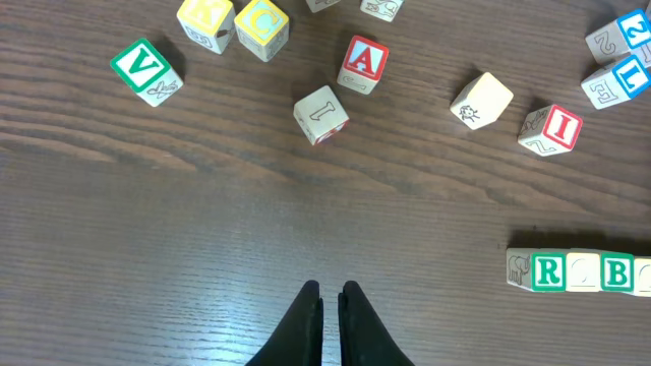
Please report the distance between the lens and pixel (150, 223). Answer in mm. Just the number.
247
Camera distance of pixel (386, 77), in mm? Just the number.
280
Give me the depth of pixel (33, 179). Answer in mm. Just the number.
239
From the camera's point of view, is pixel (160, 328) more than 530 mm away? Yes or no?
no
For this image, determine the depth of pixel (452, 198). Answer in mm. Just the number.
280
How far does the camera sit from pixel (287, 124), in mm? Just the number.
266
